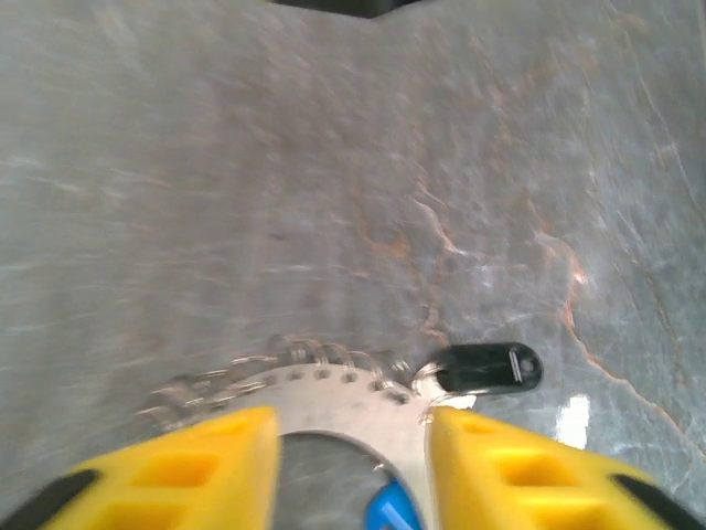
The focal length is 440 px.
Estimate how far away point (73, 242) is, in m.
0.229
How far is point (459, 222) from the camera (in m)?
0.234
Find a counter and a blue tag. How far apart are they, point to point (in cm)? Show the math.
Counter: pixel (331, 165), depth ≈ 25.6 cm
Blue tag: pixel (392, 512), depth ≈ 16.3 cm
Offset in the image plane ≈ 15.5 cm
Depth offset = 25.6 - 16.3 = 9.3 cm
Total distance = sqrt(offset in the image plane^2 + depth offset^2) = sqrt(15.5^2 + 9.3^2) = 18.1 cm
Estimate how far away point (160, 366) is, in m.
0.195
